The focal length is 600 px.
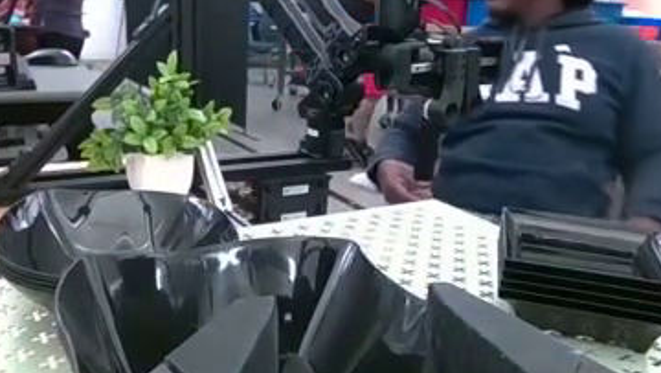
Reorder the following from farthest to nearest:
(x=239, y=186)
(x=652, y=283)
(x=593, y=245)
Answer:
(x=239, y=186)
(x=593, y=245)
(x=652, y=283)

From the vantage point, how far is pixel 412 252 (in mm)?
293

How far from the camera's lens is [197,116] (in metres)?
0.70

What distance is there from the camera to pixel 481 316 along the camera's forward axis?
0.09 meters

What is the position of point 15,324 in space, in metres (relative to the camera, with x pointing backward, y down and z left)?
(-0.198, 0.048, 0.110)

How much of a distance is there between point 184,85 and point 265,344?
0.65m

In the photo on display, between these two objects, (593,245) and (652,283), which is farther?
(593,245)

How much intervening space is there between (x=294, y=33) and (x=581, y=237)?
710mm

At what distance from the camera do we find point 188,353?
77 mm

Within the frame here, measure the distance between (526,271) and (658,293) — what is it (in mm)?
48

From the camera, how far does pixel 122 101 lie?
27.01 inches

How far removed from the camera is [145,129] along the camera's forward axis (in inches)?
26.78

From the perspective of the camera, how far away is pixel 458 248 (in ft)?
0.99

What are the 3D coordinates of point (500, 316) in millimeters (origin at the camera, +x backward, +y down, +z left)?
(-90, 20, -25)

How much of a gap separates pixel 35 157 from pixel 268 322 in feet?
2.31

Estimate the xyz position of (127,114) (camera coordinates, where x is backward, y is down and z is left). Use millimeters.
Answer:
(-682, -84, 238)

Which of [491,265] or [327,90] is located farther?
[327,90]

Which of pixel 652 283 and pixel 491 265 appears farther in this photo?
pixel 491 265

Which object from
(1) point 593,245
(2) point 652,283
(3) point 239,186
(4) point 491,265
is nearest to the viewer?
(2) point 652,283

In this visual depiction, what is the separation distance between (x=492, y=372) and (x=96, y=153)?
2.297 ft

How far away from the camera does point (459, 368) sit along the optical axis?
0.09 m

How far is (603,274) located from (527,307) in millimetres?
31

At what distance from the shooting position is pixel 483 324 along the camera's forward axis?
0.285 feet
